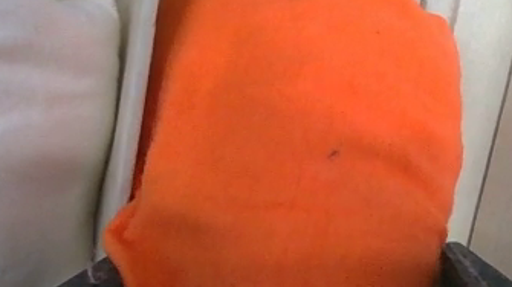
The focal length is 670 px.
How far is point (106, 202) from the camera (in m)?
0.150
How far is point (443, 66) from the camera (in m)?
0.141
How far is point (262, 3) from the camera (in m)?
0.133
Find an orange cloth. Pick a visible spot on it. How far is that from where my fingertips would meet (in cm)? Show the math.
Where the fingertips would meet: at (291, 254), depth ≈ 14.9 cm
Orange cloth: at (278, 231), depth ≈ 12.0 cm
Ahead = object depth - fingertip depth = 12.0 - 14.9 = -2.9 cm
Right of the fingertips ≈ -0.1 cm
Down from the fingertips ≈ -0.8 cm
Straight-line distance = √(ahead² + right² + down²) = √((-2.9)² + (-0.1)² + (-0.8)²) = 3.0 cm
